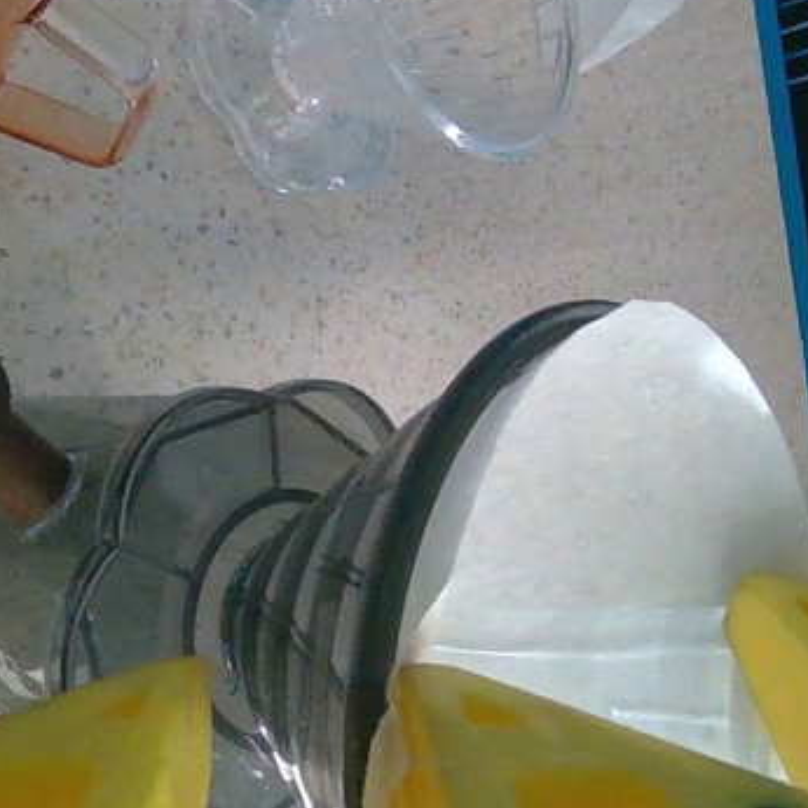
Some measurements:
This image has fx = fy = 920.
### Quick check: is the hand left or right of the filter @ (631, 483) in the frame?
left

### Which side of the image would the dripper @ (326, 589) move toward on its way to the filter @ (631, 483), the left or the right?
right

### Will moving the gripper forward by 80 mm overshoot the filter @ (631, 483) at the fingertips? Answer yes or no.
yes

